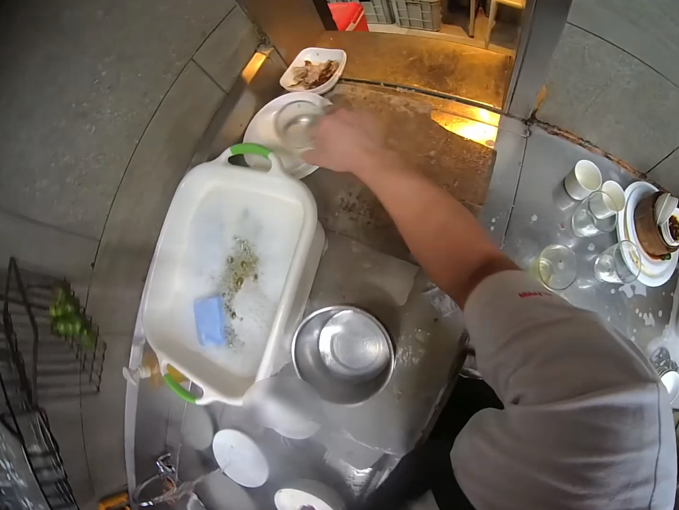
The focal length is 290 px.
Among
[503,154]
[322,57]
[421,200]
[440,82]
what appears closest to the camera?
[421,200]

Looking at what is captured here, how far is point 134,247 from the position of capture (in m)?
0.50

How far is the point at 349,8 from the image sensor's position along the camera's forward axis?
931mm

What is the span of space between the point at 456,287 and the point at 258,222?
1.193 feet

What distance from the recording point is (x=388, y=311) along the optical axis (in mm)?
539

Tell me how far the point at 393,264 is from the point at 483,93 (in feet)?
1.45

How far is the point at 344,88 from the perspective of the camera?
2.111 ft

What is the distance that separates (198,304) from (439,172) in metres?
0.56

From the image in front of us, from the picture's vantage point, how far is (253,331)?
1.711 ft

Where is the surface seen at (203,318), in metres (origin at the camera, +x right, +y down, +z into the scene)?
(-0.278, 0.129, 0.541)

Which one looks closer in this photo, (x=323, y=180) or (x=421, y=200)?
(x=421, y=200)

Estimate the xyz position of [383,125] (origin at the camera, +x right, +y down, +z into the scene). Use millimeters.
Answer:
(93, -280, 585)

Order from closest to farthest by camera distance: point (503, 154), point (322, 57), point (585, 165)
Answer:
1. point (585, 165)
2. point (503, 154)
3. point (322, 57)

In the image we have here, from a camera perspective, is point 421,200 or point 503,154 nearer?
point 421,200

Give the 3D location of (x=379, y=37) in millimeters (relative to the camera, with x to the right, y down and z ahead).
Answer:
(99, -606, 649)

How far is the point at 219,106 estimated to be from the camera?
1.851 feet

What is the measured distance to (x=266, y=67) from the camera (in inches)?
23.76

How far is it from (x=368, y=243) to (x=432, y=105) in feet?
1.13

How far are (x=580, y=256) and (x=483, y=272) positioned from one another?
12.87 inches

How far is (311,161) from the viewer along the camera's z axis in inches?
16.45

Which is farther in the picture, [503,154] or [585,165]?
[503,154]

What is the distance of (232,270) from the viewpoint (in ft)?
1.85

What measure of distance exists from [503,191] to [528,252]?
131mm
